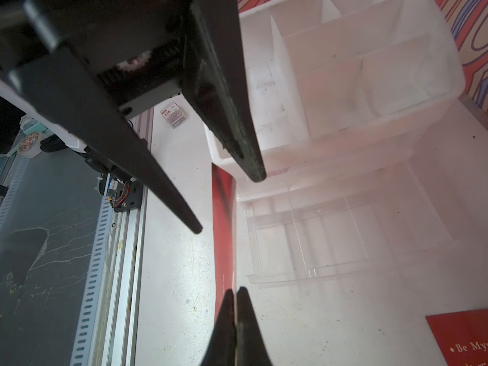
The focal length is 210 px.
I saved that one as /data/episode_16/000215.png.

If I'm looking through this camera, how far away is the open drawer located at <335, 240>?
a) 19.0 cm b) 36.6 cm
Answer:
b
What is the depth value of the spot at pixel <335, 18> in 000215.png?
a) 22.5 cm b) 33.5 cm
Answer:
a
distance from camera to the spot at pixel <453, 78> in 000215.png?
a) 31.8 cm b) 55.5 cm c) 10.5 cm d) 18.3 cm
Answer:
d
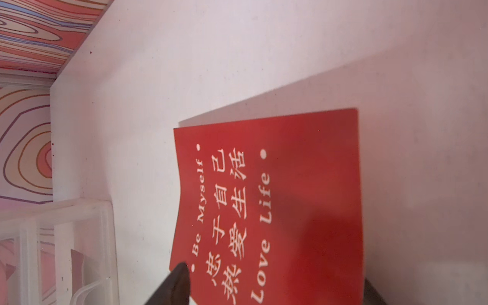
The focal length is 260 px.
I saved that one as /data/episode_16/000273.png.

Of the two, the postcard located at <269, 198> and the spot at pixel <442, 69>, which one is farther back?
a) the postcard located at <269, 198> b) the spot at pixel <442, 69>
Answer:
a
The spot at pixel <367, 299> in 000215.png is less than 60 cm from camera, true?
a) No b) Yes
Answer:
b
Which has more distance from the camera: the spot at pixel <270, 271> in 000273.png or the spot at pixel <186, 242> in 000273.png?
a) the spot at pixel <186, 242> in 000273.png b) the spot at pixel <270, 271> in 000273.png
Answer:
a
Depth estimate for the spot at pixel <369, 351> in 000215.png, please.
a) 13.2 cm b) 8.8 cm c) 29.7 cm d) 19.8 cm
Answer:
c
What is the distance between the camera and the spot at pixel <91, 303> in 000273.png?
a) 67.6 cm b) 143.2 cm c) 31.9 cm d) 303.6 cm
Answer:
c
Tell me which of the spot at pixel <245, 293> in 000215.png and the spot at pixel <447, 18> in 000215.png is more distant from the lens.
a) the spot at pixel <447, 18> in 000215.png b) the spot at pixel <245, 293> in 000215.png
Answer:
a
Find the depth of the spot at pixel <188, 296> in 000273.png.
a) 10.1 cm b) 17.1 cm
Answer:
a
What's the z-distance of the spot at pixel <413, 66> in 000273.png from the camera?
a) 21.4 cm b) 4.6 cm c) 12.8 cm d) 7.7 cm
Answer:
d
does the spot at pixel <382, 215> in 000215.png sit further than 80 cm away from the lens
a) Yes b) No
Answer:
b
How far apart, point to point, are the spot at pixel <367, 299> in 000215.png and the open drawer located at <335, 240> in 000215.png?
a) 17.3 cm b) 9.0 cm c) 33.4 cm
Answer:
b
